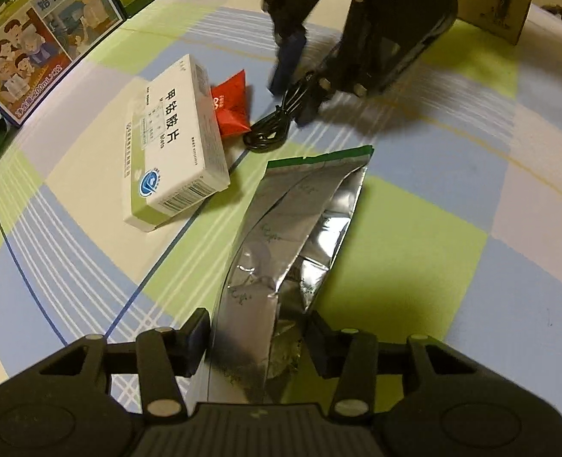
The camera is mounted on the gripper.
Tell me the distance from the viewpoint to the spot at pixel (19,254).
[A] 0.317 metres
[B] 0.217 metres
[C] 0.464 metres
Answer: B
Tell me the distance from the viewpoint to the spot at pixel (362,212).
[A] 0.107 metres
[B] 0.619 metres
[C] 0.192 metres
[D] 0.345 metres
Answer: C
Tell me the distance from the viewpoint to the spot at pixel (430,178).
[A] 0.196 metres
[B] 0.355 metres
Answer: A
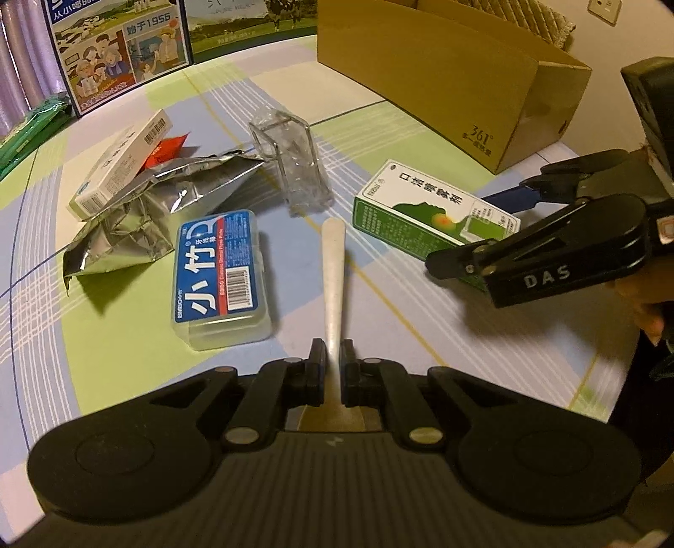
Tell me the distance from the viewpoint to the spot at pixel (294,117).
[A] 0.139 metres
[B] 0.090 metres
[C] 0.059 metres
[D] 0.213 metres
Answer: D
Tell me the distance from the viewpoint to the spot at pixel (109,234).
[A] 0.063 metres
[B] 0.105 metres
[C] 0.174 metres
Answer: C
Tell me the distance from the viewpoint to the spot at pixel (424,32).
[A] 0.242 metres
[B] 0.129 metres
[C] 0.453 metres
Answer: A
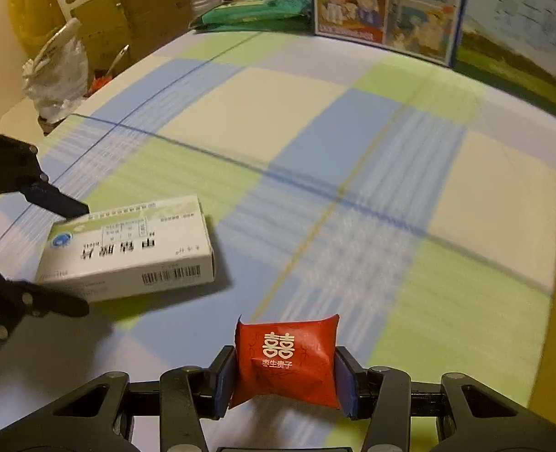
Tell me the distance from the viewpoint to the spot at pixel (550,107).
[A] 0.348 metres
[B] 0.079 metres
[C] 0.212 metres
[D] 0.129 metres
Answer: A
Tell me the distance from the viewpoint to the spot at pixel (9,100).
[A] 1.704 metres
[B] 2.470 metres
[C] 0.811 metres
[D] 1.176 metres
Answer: D
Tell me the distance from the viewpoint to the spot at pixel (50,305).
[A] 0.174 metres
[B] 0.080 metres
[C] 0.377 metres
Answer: A
